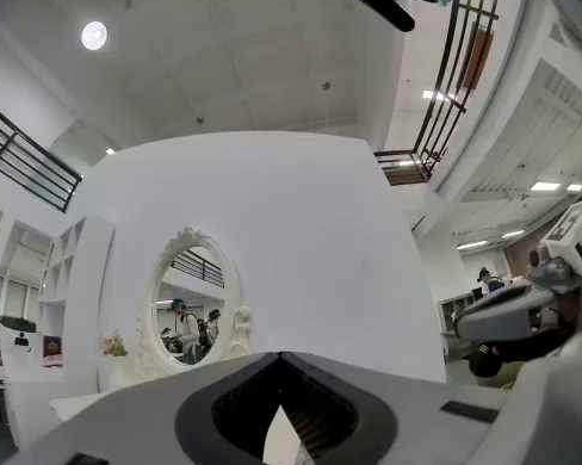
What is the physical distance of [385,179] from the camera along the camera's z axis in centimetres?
89.3

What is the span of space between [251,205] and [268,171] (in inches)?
10.12

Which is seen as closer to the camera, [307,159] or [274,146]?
[307,159]

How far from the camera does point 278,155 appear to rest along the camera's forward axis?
3.604 ft

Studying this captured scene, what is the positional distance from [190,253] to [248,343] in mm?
569

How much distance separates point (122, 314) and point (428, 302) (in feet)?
5.180

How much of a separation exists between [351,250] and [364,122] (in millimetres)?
5182

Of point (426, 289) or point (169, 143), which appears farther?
point (169, 143)

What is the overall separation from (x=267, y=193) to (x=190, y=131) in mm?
5144

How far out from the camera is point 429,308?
571mm

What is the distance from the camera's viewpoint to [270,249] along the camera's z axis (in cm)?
79.5

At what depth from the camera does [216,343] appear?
0.579 metres

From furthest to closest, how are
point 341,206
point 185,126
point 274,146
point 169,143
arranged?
point 185,126, point 169,143, point 274,146, point 341,206

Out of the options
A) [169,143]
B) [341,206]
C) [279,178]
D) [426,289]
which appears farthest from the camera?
[169,143]

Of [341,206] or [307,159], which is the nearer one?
[341,206]

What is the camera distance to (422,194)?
9.073 ft

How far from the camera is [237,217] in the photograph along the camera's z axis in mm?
915

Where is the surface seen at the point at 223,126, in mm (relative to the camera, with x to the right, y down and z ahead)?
(-1819, -3013, 4586)

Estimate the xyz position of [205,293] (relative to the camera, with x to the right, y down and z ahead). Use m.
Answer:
(-0.399, 0.281, 0.751)

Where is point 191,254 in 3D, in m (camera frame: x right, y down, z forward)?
(-0.528, 0.107, 0.868)

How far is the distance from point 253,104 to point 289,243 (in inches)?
197.54

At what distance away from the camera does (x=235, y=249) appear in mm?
823

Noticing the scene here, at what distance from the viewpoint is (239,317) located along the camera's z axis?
0.629 meters
